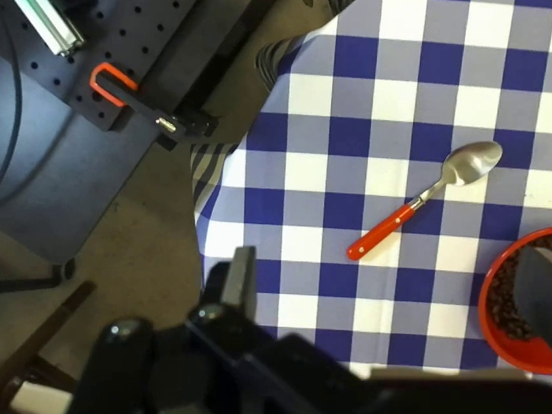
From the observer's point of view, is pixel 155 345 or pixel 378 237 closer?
pixel 155 345

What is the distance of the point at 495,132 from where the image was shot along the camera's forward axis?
0.50 m

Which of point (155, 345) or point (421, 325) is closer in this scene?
point (155, 345)

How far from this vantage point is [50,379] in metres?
1.04

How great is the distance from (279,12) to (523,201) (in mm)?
935

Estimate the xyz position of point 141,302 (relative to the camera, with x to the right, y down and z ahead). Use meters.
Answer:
(-0.410, 0.294, 1.470)

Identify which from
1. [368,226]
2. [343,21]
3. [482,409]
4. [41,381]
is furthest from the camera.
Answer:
[41,381]

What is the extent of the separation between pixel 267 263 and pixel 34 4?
34.3 cm

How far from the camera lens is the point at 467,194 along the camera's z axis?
0.52 meters

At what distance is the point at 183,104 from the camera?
1.707 feet

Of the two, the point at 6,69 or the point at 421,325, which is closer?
the point at 6,69

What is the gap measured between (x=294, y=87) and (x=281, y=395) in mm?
444

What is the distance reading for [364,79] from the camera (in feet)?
1.62

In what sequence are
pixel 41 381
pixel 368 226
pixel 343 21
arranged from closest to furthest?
1. pixel 343 21
2. pixel 368 226
3. pixel 41 381

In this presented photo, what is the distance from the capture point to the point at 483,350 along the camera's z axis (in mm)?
558

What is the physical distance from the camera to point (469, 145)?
1.648 feet

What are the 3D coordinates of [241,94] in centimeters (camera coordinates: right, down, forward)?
(-9.2, -30.9, 130.9)

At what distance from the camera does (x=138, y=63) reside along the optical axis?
480mm

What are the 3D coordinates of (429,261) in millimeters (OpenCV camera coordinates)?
(175, 62, 536)

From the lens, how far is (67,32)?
1.502ft

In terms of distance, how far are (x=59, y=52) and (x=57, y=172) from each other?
12.3 cm

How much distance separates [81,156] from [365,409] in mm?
491

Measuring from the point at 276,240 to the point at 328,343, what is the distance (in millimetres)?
143
